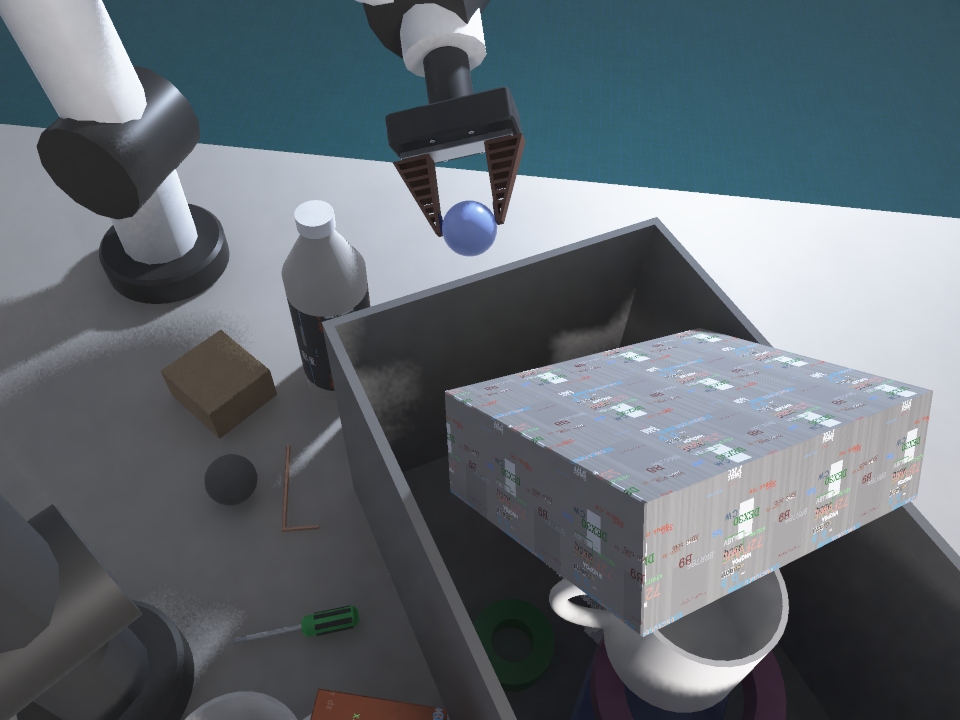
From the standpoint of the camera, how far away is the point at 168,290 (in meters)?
0.774

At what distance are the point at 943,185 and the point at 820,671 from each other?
90.76 inches

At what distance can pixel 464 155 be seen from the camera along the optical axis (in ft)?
2.204

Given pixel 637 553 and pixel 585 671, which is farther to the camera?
pixel 585 671

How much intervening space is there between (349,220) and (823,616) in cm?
62.1

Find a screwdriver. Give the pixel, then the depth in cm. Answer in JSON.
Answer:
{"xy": [313, 624], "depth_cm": 58.0}

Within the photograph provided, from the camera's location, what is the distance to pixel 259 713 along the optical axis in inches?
20.63

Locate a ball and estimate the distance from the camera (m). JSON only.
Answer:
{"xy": [230, 479], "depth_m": 0.625}

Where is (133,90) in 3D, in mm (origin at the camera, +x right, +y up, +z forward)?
(-298, 232, 659)

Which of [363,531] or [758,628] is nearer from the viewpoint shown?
[758,628]

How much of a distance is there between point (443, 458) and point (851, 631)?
34.4 cm

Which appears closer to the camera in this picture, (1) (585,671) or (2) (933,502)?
(1) (585,671)

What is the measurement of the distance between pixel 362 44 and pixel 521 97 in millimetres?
635

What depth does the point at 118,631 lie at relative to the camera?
0.447m

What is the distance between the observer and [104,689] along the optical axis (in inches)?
19.10

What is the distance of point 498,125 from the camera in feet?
2.088

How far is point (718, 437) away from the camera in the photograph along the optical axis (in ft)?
1.167

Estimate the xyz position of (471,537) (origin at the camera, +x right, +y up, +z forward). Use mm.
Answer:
(-7, -149, 642)

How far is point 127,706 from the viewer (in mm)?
520
